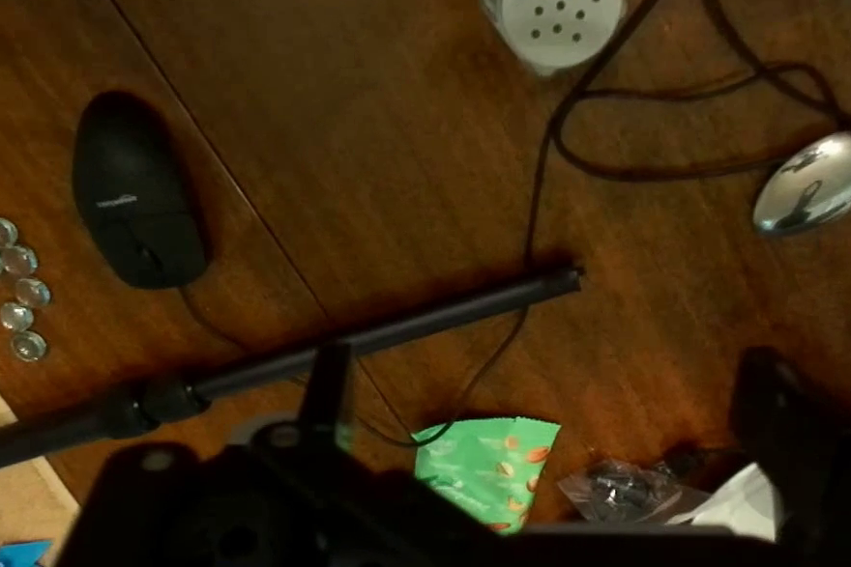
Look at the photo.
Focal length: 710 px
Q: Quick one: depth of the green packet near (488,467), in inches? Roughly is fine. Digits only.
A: 17
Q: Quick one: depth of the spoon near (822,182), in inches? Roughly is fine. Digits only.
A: 13
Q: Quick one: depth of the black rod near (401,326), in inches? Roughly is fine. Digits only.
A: 15
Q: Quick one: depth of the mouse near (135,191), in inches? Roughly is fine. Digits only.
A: 14
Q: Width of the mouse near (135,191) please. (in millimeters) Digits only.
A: 61
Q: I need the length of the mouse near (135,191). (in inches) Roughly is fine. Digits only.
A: 4
